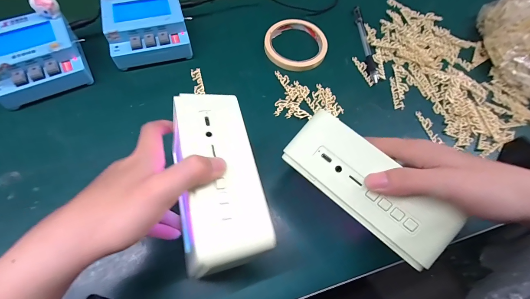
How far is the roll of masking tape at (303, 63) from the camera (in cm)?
38.7
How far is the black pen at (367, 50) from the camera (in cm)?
40.1
